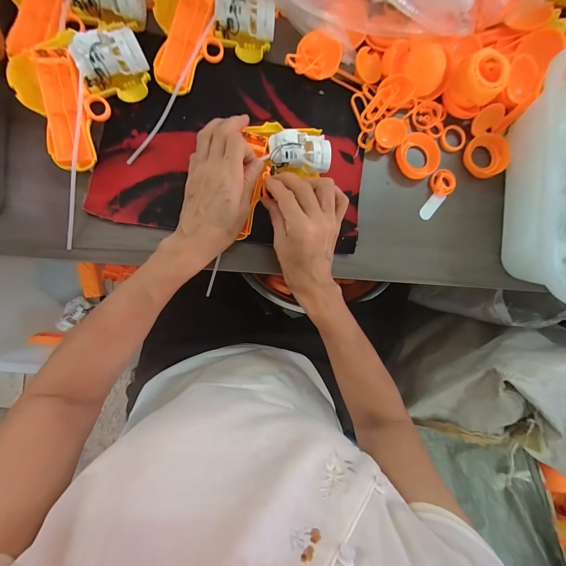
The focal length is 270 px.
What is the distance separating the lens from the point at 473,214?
37.2 cm

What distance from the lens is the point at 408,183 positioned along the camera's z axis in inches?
14.43

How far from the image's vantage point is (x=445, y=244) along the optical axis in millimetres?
377

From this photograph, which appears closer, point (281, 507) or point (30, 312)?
point (281, 507)

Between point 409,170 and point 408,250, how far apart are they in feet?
0.354

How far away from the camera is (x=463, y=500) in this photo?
0.456 meters

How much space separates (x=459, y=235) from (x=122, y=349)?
0.440 metres

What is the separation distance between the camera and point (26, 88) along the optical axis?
0.286m

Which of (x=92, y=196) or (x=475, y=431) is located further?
(x=475, y=431)

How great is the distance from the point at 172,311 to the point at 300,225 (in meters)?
0.299

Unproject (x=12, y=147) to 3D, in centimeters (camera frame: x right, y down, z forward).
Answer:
(-30.6, -15.3, 30.4)

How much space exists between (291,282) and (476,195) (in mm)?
298

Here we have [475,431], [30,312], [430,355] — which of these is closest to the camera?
[475,431]

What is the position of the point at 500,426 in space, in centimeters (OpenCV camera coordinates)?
(29.9, 19.7, 36.8)

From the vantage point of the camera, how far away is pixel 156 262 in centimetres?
26.9

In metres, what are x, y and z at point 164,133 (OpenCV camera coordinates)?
(-0.141, -0.179, 0.321)

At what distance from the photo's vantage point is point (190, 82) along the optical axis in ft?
1.026

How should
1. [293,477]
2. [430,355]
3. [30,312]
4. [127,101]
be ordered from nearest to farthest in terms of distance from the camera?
1. [293,477]
2. [127,101]
3. [430,355]
4. [30,312]

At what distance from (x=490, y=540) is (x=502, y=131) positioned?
638 millimetres

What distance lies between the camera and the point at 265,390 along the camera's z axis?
0.320 meters

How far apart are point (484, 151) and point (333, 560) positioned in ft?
1.612

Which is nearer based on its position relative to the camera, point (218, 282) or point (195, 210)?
point (195, 210)

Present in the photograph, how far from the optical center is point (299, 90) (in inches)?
13.66
